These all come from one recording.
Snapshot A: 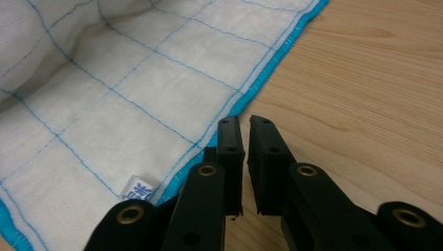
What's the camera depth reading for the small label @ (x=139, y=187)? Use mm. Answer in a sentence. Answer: From the viewpoint of this photo, the small label @ (x=139, y=187) is 103 millimetres away.
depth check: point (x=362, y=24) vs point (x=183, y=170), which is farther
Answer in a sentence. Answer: Of point (x=362, y=24) and point (x=183, y=170), the more remote from the camera is point (x=362, y=24).
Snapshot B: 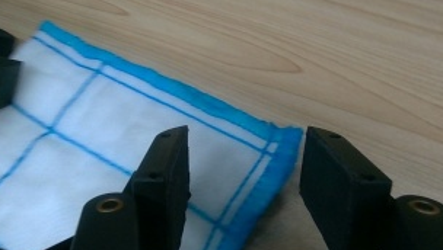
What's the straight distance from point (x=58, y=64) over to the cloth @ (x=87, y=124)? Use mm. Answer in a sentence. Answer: The vector from point (x=58, y=64) to the cloth @ (x=87, y=124) has a length of 38 millimetres.
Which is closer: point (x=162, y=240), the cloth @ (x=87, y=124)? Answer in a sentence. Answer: Comparing how far point (x=162, y=240) and the cloth @ (x=87, y=124) are from the camera, the nearer is point (x=162, y=240).
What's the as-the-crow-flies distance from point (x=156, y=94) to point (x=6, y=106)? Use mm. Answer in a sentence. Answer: A string stretched from point (x=156, y=94) to point (x=6, y=106) would measure 71 millimetres.
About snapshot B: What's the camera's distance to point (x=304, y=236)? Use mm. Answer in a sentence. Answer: The distance between the lens and point (x=304, y=236) is 112 millimetres.
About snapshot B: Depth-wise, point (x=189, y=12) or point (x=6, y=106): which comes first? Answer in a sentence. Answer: The nearer to the camera, of point (x=189, y=12) and point (x=6, y=106), is point (x=6, y=106).
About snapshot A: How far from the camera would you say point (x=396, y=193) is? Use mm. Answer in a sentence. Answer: Point (x=396, y=193) appears at a camera distance of 109 millimetres.
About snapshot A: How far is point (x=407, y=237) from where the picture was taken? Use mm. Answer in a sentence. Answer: Measured from the camera, point (x=407, y=237) is 48 millimetres away.
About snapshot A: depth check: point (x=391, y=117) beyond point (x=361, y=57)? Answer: no
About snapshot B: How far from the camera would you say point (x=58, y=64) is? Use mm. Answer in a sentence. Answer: The distance between the lens and point (x=58, y=64) is 152 millimetres.
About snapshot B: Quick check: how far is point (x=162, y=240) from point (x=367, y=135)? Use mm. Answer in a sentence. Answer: The distance of point (x=162, y=240) from point (x=367, y=135) is about 95 millimetres.
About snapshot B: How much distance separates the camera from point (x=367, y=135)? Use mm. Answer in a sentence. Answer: Looking through the camera, point (x=367, y=135) is about 129 millimetres away.
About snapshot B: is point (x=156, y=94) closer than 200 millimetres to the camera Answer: yes
